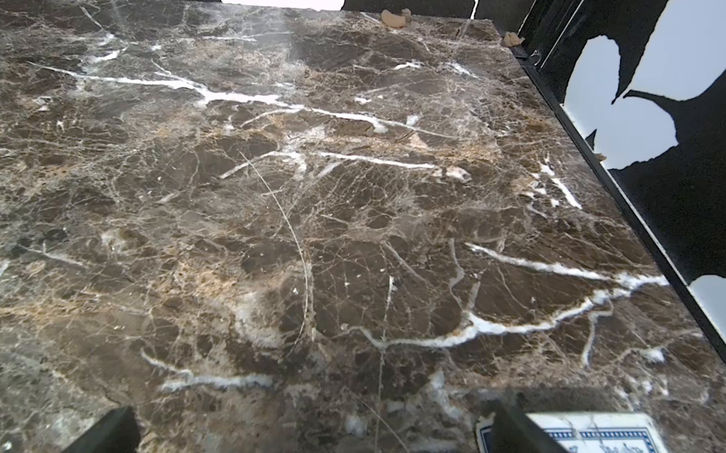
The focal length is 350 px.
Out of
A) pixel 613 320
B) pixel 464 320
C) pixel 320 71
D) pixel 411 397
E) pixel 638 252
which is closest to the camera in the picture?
pixel 411 397

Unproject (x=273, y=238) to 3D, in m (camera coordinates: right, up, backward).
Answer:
(-0.053, -0.007, -0.198)

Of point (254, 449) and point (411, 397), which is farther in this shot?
point (411, 397)

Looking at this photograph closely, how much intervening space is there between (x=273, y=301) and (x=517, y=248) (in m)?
0.152

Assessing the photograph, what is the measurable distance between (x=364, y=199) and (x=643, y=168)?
25.1 centimetres

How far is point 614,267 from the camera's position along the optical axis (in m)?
0.242

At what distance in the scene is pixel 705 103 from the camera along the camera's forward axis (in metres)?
0.293

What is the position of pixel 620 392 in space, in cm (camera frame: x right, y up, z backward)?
(12.3, -7.6, -19.5)

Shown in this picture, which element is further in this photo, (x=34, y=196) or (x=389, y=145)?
(x=389, y=145)

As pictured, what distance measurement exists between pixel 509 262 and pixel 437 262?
0.148 feet

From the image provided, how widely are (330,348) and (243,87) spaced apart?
0.672ft

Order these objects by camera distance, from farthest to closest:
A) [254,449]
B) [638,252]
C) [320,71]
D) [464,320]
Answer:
1. [320,71]
2. [638,252]
3. [464,320]
4. [254,449]

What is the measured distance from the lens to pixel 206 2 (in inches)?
13.26

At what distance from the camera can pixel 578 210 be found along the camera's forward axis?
0.266 meters

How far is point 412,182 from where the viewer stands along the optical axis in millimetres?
248

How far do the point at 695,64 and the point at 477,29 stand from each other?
0.179m

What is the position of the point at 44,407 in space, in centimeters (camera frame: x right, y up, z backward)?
(-13.3, -7.1, -12.7)

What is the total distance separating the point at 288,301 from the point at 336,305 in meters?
0.025

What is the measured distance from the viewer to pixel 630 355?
0.684 feet

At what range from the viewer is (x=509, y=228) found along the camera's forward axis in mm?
243

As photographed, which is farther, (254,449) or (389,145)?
(389,145)

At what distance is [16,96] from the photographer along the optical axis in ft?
0.705

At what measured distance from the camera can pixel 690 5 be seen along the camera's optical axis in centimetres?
30.5
